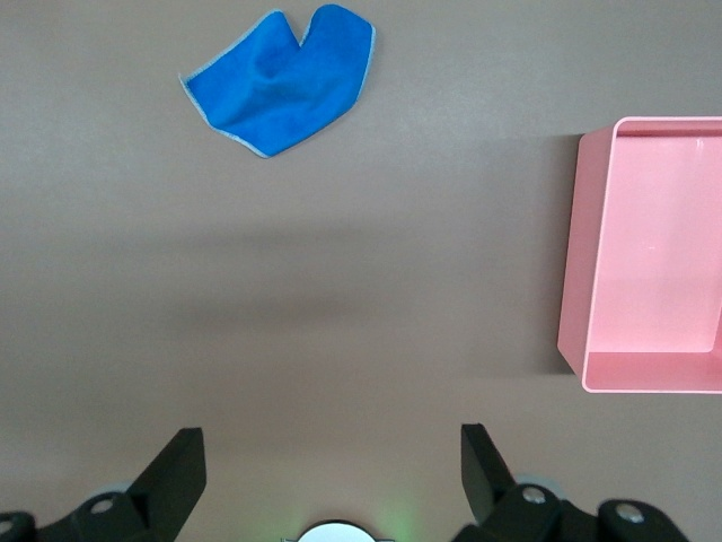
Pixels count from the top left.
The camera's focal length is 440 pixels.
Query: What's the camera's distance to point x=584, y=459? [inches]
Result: 26.2
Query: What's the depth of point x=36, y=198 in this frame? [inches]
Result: 23.6
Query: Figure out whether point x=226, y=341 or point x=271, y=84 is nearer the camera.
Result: point x=271, y=84
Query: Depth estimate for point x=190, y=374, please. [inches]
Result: 25.8
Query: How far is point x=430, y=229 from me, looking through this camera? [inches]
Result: 23.2
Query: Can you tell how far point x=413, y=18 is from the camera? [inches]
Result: 20.9
